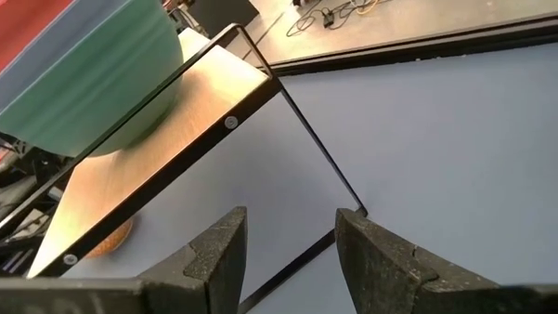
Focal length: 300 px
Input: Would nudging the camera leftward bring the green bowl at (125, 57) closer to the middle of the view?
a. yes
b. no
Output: a
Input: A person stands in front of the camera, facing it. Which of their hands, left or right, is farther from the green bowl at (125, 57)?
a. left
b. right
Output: a
